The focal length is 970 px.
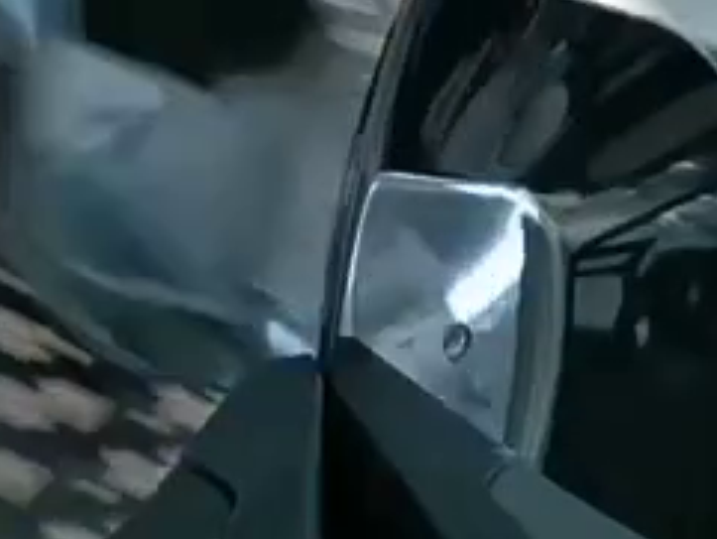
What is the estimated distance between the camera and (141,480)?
12.88 inches

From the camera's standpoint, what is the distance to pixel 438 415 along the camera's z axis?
0.09 meters

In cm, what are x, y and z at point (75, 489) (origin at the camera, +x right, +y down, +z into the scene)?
(-9.3, 7.2, 31.1)

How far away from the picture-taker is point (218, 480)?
0.237 ft

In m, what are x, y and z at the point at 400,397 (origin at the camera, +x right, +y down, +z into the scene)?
(0.003, 0.012, 0.091)

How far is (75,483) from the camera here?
12.25 inches

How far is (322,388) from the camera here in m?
0.09

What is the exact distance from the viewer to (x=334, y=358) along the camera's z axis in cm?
10.0

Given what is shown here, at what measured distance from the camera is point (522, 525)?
67 mm

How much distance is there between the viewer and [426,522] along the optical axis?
68mm

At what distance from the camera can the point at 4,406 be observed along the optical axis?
0.30 meters
